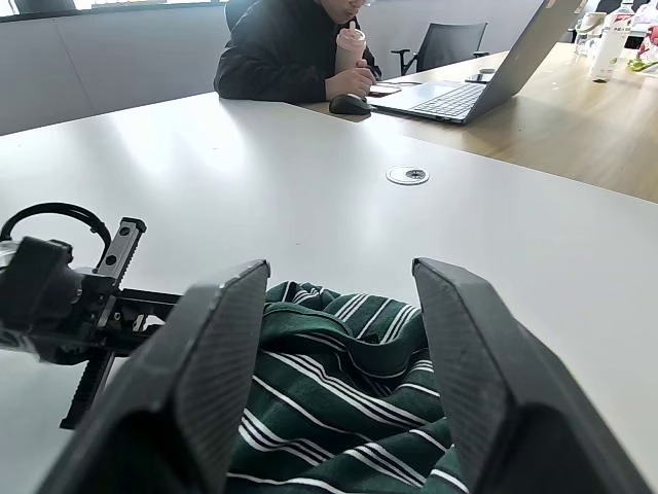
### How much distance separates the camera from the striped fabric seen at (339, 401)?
Looks like 17.3 centimetres.

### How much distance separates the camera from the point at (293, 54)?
Looks like 83.2 centimetres.

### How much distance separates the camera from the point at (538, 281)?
Looks like 27.9 centimetres.

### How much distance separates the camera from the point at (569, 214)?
Looks like 35.6 centimetres.

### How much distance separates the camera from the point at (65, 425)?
Looks like 18.1 centimetres.

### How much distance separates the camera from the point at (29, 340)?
Looks like 16.2 centimetres.

